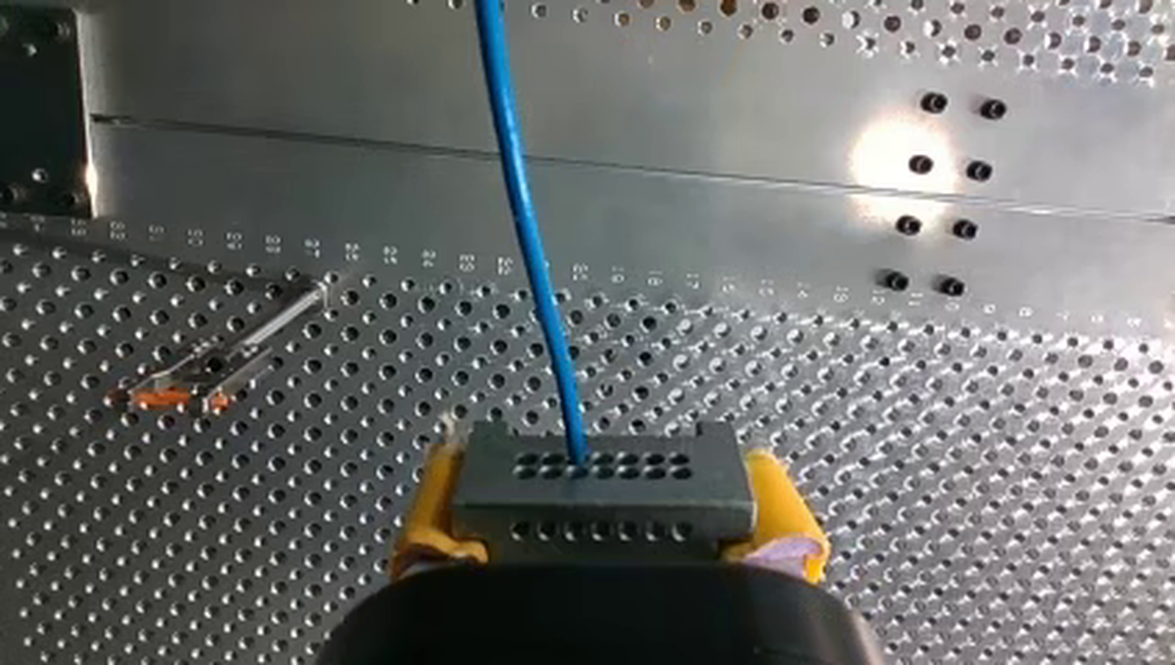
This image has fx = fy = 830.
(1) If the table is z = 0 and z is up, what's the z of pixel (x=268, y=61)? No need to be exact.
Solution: 0 inches
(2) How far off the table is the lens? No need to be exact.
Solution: 17 inches
